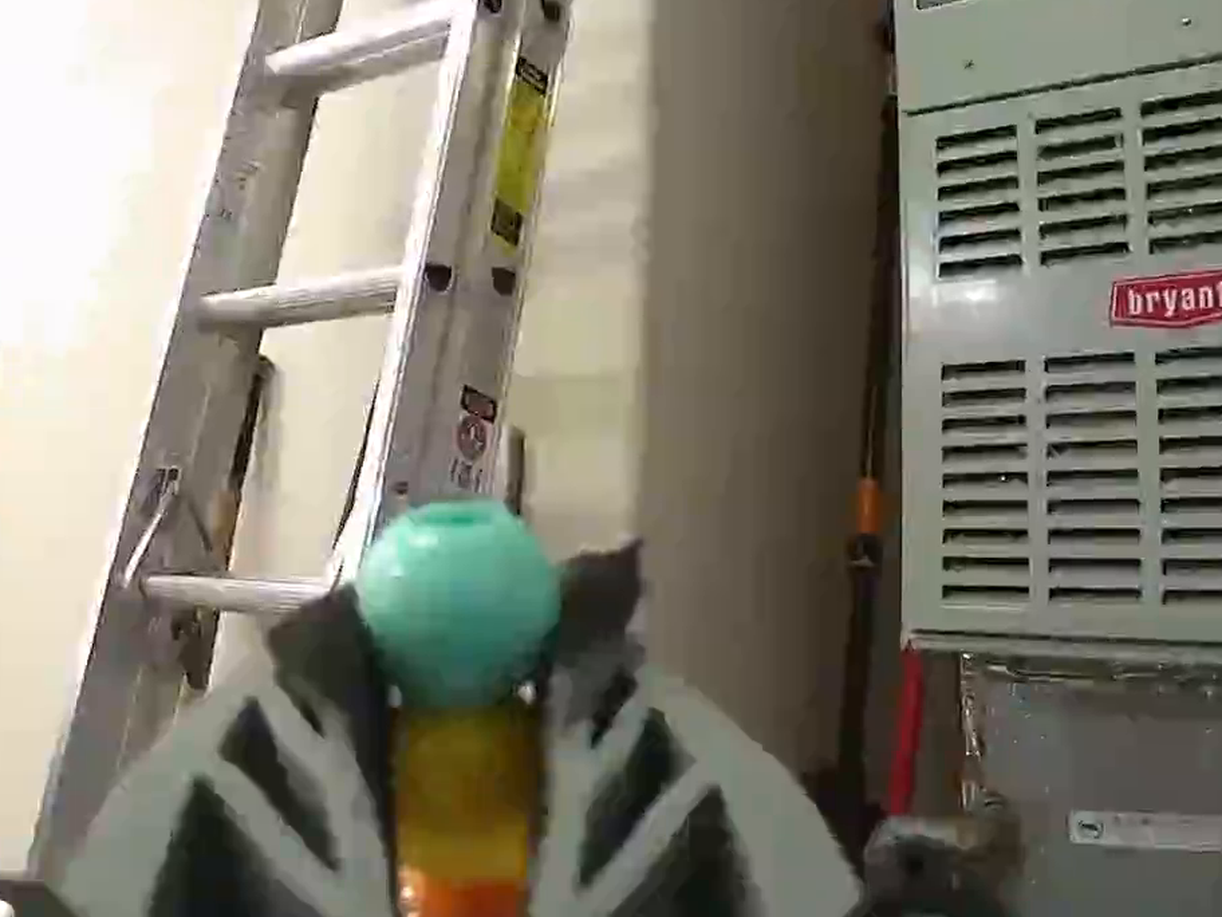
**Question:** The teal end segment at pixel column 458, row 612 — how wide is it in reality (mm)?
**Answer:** ~15 mm

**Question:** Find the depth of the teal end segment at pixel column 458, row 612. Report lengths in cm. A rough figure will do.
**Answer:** ~10 cm

